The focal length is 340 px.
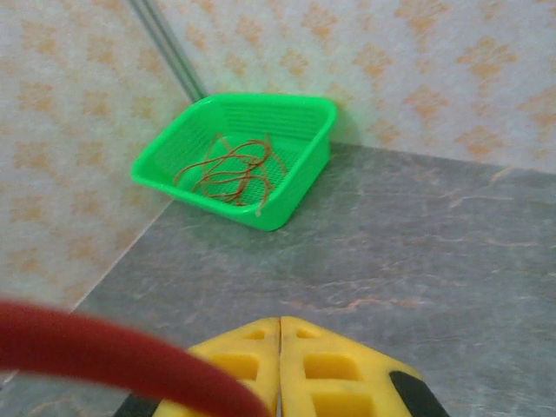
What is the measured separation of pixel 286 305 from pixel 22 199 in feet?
1.590

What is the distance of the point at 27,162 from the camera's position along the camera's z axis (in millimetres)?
566

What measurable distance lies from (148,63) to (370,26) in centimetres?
46.0

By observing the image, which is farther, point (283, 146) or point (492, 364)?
point (283, 146)

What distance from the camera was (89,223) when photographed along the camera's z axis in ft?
2.188

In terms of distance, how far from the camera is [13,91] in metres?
0.532

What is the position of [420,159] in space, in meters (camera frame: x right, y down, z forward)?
(0.223, -0.074, 0.542)

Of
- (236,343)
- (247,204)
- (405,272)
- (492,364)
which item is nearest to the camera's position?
(236,343)

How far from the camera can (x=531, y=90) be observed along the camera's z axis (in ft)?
1.277

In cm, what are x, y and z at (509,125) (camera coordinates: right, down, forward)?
(29.4, -10.3, 43.3)

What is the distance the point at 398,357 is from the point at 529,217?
0.240m

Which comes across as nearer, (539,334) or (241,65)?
(539,334)

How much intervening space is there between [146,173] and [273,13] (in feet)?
1.231

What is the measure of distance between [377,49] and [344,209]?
23.2 cm

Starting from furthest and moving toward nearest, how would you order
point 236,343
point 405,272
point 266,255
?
point 266,255
point 405,272
point 236,343

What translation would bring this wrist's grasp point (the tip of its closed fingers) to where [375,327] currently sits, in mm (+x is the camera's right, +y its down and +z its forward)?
(110, 108, 305)

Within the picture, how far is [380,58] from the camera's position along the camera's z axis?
46.8 centimetres

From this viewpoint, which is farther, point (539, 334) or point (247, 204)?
point (247, 204)

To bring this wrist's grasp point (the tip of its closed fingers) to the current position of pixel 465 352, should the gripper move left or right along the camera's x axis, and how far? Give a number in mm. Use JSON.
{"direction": "right", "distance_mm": 191}

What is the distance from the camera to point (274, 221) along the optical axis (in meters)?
0.522

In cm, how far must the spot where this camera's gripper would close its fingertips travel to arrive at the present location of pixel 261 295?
40.2

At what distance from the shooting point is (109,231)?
70.1 cm

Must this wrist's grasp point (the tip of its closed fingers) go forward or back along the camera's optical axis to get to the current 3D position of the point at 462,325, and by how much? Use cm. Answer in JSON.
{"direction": "forward", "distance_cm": 27.3}

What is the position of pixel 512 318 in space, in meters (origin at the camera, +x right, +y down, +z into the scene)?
(0.243, 0.119, 0.354)

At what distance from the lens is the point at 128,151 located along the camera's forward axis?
2.283 feet

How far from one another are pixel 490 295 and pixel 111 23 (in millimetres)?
735

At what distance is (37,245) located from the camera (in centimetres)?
60.7
